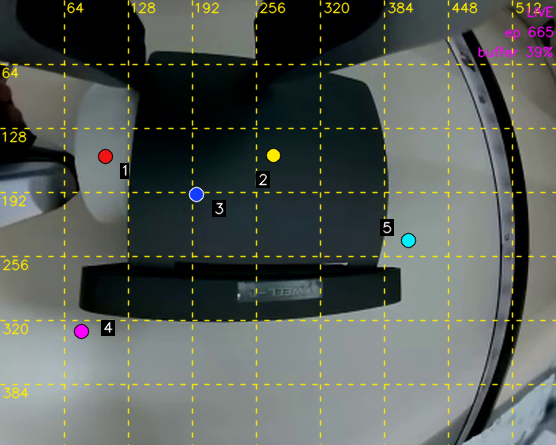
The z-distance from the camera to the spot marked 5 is 29 centimeters.
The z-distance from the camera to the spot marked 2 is 9 centimeters.
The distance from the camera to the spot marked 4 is 15 centimeters.
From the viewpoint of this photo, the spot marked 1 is 8 centimeters away.
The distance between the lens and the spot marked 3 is 9 centimeters.
